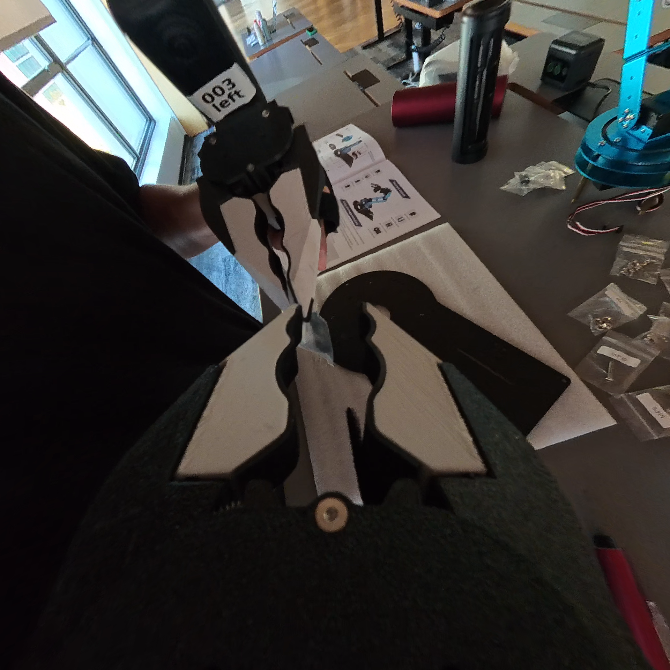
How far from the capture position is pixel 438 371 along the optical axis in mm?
90

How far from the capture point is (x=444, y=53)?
57.6 cm

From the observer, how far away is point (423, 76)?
588mm

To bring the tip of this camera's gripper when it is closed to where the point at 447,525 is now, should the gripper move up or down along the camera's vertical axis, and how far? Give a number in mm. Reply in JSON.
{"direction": "down", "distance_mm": 49}

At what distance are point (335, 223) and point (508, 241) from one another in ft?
0.95

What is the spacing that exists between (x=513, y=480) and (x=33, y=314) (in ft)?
0.85

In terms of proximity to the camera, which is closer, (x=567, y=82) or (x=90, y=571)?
(x=90, y=571)

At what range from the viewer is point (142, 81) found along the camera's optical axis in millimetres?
3567

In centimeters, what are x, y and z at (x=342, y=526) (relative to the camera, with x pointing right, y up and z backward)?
(0.1, -3.5, -5.1)

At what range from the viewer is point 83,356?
19.5 centimetres

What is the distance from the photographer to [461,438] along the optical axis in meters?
0.07

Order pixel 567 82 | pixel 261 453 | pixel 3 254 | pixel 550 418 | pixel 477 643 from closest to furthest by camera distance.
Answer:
pixel 477 643, pixel 261 453, pixel 3 254, pixel 550 418, pixel 567 82

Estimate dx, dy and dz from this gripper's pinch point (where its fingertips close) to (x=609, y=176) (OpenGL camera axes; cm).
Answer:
(31.7, 16.7, -17.1)

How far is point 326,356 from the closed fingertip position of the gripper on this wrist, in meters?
0.06

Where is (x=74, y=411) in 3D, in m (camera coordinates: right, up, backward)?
(-0.167, -0.049, -0.179)

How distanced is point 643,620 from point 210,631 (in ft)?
0.97

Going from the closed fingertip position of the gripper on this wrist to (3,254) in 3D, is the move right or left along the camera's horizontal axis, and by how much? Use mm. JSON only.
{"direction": "left", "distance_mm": 202}

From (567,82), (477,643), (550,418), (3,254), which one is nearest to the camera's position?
(477,643)

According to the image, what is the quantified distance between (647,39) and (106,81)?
488.8cm

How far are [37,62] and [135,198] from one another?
365.7 centimetres

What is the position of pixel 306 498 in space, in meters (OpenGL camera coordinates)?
(-0.029, -0.168, -0.289)

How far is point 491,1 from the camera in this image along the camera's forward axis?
0.35 meters

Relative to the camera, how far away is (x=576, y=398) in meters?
0.27

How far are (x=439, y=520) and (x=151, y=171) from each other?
3977 mm

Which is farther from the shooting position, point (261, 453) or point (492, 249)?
point (492, 249)

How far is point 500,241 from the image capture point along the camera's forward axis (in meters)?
0.38

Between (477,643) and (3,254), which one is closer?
(477,643)
